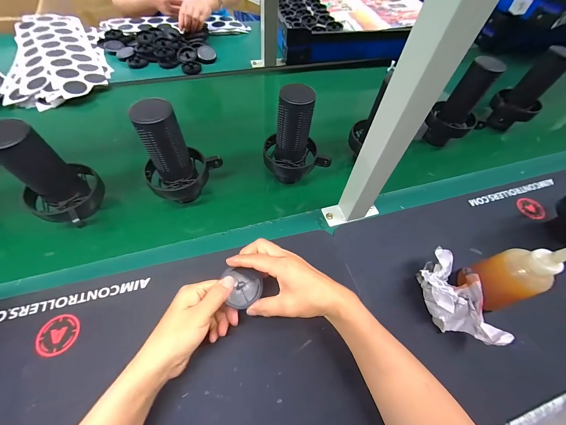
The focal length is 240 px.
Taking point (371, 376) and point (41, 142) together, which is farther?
point (41, 142)

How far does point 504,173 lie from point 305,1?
761 millimetres

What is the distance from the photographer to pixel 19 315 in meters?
0.316

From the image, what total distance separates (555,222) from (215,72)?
79.6 centimetres

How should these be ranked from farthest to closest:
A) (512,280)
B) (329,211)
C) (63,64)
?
(63,64)
(329,211)
(512,280)

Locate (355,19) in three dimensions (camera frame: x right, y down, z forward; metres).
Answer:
(0.218, -0.577, 0.727)

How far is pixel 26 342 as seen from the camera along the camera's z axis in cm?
29.7

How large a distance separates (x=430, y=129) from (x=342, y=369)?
0.518 m

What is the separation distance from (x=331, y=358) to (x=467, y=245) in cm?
30.2

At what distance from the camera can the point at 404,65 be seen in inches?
8.98

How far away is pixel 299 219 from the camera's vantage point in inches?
16.80

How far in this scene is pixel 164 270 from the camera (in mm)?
359

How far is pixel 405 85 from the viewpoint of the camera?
233 millimetres

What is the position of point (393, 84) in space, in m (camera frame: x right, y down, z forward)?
(0.113, -0.130, 0.247)

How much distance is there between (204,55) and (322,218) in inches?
23.00

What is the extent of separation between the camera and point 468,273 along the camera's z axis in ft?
1.115

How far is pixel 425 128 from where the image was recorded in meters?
0.553

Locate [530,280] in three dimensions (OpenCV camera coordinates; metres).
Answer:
(0.288, 0.079, 0.282)

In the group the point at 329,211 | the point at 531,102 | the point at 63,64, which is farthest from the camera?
the point at 63,64

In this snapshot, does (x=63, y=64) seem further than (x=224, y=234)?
Yes

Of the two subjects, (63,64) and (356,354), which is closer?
(356,354)

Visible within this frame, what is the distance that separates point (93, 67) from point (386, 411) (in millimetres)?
913

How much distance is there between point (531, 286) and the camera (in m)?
0.284
